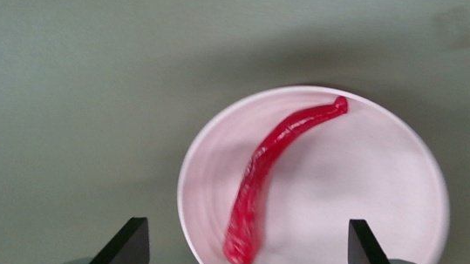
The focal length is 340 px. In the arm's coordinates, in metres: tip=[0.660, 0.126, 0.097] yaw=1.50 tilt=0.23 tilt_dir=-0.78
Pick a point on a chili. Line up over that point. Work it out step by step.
Chili: at (255, 175)
Spot straight below the gripper: (274, 153)
Offset right in the picture ~ -0.014 m
Offset up in the picture ~ -0.016 m
Picture right, in the arm's axes = (cos(yaw), sin(yaw)) = (cos(1.50), sin(1.50)) = (0.071, 0.997)
Picture up, in the arm's axes = (-sin(yaw), cos(yaw)) = (-0.997, 0.071)
Move = offset right * picture right + offset up * picture up = -0.014 * (0.071, 0.997) + (-0.016) * (-0.997, 0.071) = (0.015, -0.015) m
New position = tip + move = (0.660, 0.126) + (0.015, -0.015) = (0.675, 0.111) m
Distance to move = sqrt(0.015**2 + (-0.015)**2) = 0.021 m
Lined up to begin with (within 0.02 m)? 0.021 >= 0.02, so no
